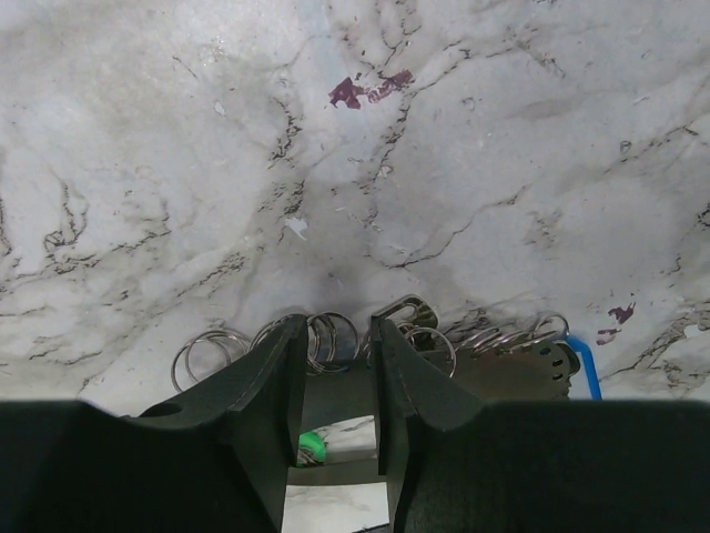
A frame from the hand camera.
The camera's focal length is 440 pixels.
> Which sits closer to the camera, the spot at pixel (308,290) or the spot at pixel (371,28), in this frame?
the spot at pixel (371,28)
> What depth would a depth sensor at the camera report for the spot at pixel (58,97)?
approx. 12.9 centimeters
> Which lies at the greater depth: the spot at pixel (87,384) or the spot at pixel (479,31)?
the spot at pixel (87,384)
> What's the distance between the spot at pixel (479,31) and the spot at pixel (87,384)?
approx. 19.9 centimeters
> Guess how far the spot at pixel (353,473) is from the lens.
approx. 20.7 centimeters
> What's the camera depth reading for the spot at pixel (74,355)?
approx. 17.5 centimeters
